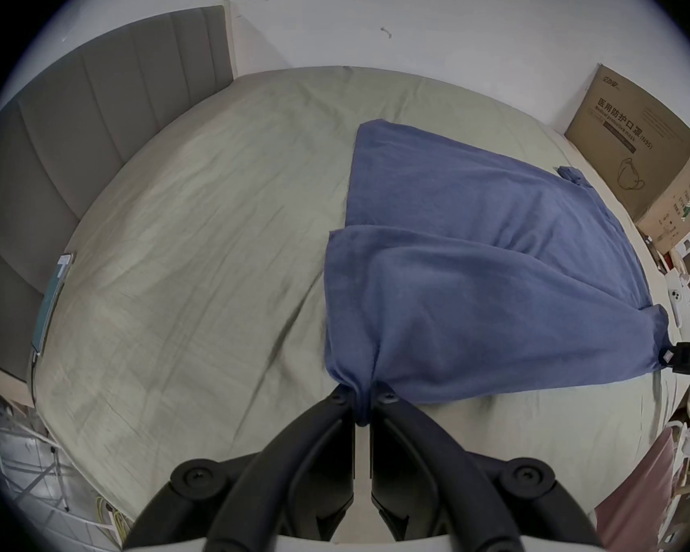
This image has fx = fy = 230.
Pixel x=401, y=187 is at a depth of 227 millimetres.
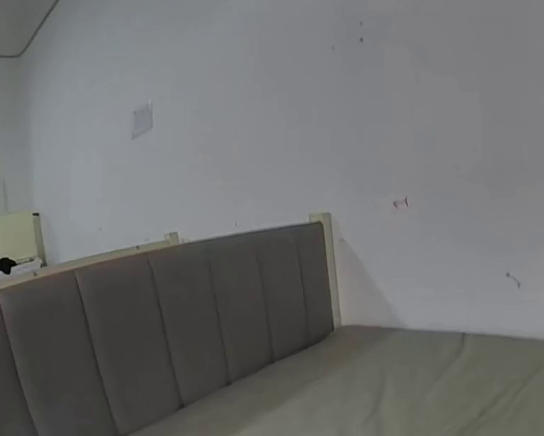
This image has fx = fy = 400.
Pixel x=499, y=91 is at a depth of 928 millimetres.
